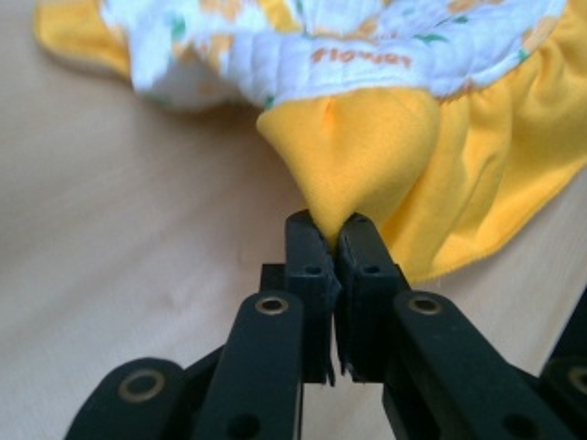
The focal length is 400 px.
1. Depth estimate for the spot at pixel (232, 275), please. Answer in inches. Leave out the unit.
6.7
2. How far off is the spot at pixel (110, 318) from whoever took this picture? Answer in inches. Leave out the unit.
5.8
3. i need the depth for the spot at pixel (127, 114)
Answer in inches. Leave out the unit.
7.8
4. i need the depth for the spot at pixel (88, 213)
Answer in inches. Leave out the unit.
6.6
5. Estimate how far from the lens the spot at pixel (134, 178) is. Answer in inches. Leave out the unit.
7.1
6. how far between the spot at pixel (134, 178) and the spot at pixel (426, 263)
Answer in inches. Leave out the unit.
5.2
7. Between the spot at pixel (232, 275) and the spot at pixel (88, 213), how far is it? Answer in inches. Leave out the unit.
2.6
8. For the spot at pixel (259, 173) and the spot at pixel (426, 263), which is farther from the camera?
spot at pixel (259, 173)
